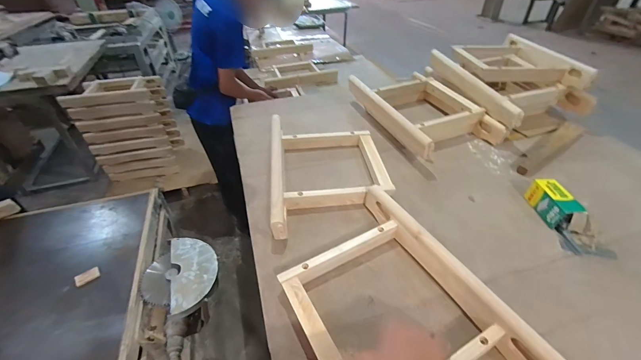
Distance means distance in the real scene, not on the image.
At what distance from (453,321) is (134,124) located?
2.183 metres

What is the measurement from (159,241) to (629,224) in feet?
4.991

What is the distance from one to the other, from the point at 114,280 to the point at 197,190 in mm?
1199

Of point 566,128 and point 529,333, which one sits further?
point 566,128

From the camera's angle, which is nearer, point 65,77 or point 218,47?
point 218,47

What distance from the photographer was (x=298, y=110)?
1.315m

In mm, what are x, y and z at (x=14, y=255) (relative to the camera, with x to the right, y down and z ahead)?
(-1121, 276, 1065)

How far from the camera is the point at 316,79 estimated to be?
186.1cm

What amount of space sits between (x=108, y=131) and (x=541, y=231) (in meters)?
2.331

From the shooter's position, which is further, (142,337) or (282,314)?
(142,337)

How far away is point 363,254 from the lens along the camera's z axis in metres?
0.674

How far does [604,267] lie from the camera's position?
64.5cm

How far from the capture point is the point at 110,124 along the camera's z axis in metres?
1.897

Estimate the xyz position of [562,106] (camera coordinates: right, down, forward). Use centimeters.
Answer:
(91.7, -28.0, 112.4)

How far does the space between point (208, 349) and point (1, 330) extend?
80.4cm

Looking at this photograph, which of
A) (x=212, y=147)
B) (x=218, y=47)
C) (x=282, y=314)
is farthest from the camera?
(x=212, y=147)

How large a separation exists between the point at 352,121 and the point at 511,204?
574mm

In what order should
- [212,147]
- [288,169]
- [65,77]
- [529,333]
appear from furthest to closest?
[65,77], [212,147], [288,169], [529,333]

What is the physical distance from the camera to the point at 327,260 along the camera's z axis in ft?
2.029

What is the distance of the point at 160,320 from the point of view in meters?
0.981

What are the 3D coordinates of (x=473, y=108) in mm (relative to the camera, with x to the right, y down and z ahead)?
(527, -248, 1014)

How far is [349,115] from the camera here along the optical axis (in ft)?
3.662

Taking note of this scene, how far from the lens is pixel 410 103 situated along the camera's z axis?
1.242m
